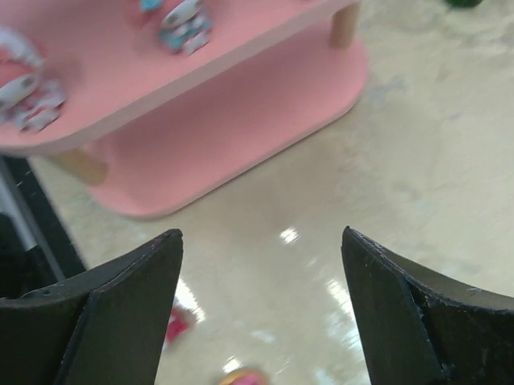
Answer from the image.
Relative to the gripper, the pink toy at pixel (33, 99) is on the left.
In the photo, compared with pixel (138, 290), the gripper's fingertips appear higher.
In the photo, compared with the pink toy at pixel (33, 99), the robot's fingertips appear lower.
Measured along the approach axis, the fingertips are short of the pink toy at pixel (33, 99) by 0.09 metres.
